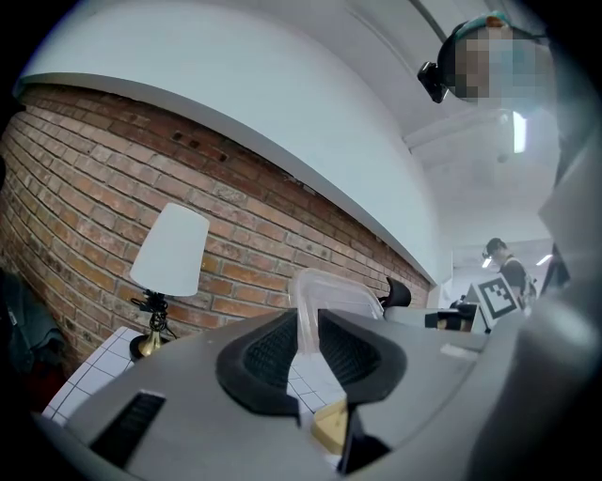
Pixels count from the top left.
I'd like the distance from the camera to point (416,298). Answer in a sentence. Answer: Relative to the camera, point (416,298) sits at a depth of 55.5 in.
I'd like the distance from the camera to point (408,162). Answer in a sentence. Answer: Relative to the camera, point (408,162) sits at a depth of 47.4 in.
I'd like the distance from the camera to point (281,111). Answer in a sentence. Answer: Relative to the camera, point (281,111) sits at a depth of 15.8 in.
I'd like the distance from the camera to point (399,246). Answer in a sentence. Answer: Relative to the camera, point (399,246) sits at a depth of 34.3 in.
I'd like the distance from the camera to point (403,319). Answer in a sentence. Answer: Relative to the camera, point (403,319) sits at a depth of 5.7 in.
